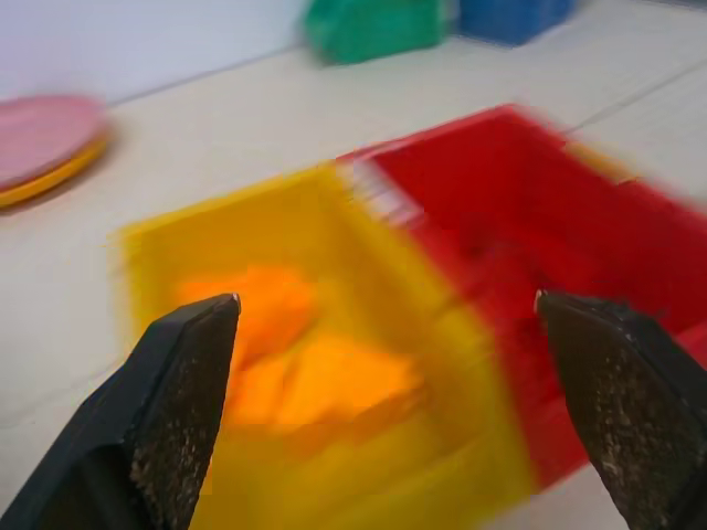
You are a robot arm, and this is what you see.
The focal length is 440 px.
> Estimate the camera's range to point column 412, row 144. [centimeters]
24.0 centimeters
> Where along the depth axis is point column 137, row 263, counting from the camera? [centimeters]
20.5 centimeters
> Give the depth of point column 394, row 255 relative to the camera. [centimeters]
17.3 centimeters
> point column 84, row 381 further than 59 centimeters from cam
no
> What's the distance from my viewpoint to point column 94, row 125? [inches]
16.7 inches
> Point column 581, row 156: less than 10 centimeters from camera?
no
